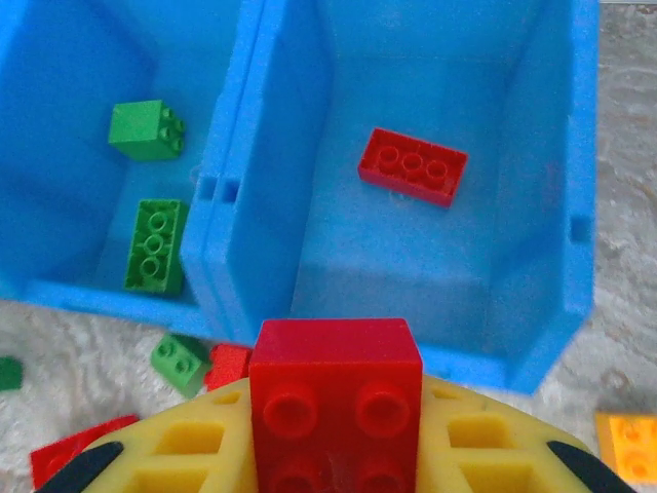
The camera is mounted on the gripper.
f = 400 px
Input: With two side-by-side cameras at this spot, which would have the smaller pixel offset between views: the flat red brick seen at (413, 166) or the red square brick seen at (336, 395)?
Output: the flat red brick
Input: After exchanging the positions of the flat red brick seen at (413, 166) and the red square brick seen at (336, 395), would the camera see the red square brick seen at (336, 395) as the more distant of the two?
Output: yes
